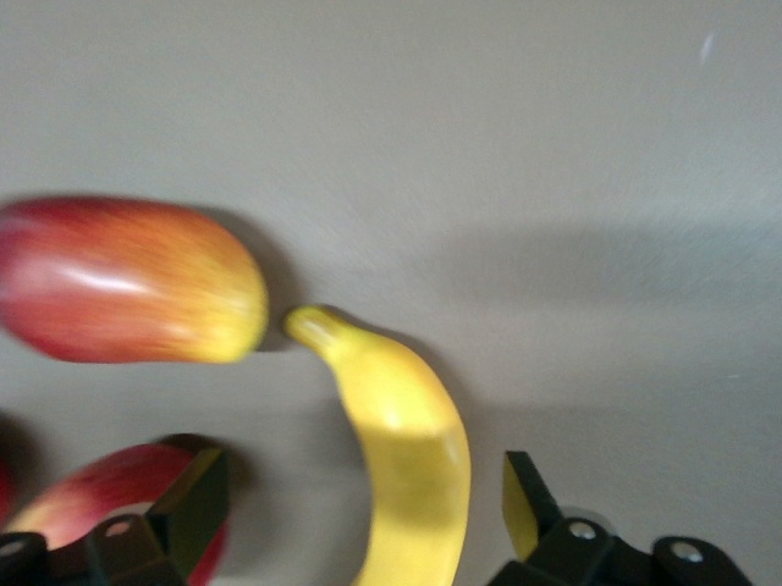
- From the tips of the fingers, how far is it to the apple at pixel <104, 507> in centimeters?
- Approx. 9.1 cm.
- Homework: in the wrist camera image, how far above or below the gripper axis is the red-yellow mango at pixel <128, 281> in centimeters?
- 6.8 cm up.
- Align with the banana at pixel <409, 451>: left or right?
- Right.
- Determine the left-right offset of the red-yellow mango at pixel <128, 281> from the fingertips. I need it in centimeters.
- 7.8 cm to the left.
